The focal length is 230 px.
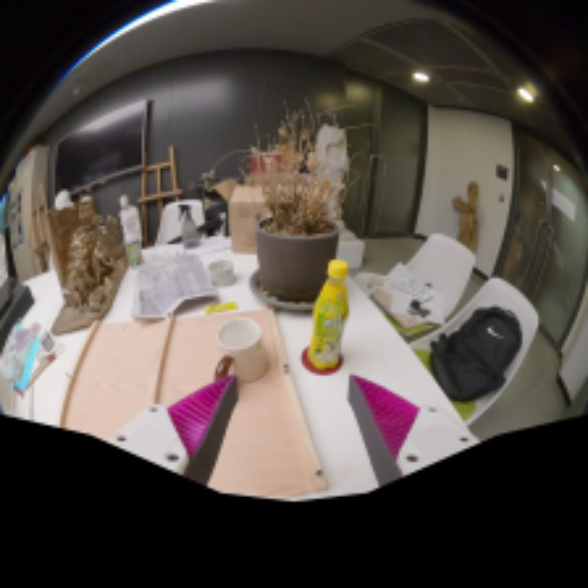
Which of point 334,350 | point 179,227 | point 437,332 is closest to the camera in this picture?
point 334,350

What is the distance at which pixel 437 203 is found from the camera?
10.331ft

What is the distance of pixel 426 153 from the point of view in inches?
115.12

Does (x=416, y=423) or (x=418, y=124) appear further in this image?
(x=418, y=124)

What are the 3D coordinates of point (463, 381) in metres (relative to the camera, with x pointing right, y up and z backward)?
(0.649, -0.341, -0.647)

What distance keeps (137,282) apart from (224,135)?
2.072 metres

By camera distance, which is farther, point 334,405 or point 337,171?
point 337,171

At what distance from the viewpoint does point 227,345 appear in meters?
0.432

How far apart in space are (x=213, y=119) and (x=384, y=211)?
9.213 ft

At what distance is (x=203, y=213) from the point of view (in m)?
1.698

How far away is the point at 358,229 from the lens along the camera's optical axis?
3.349 m

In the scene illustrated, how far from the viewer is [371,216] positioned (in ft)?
10.788

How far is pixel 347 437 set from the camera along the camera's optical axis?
1.072 ft

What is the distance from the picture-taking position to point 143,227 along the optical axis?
2.140m

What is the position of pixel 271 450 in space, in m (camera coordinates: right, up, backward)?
(-0.036, -0.251, -0.303)

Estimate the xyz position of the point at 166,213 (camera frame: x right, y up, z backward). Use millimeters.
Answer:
(-1065, 661, -1620)

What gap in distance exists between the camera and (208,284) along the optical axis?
0.680 m

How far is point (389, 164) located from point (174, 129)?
298.1 centimetres

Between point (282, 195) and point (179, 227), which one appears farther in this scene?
point (179, 227)

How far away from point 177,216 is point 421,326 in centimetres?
190.3

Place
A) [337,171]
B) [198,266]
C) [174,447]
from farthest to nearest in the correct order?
[337,171]
[198,266]
[174,447]

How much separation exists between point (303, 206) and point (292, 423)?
1.585 feet

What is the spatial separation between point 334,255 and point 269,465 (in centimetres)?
50.5
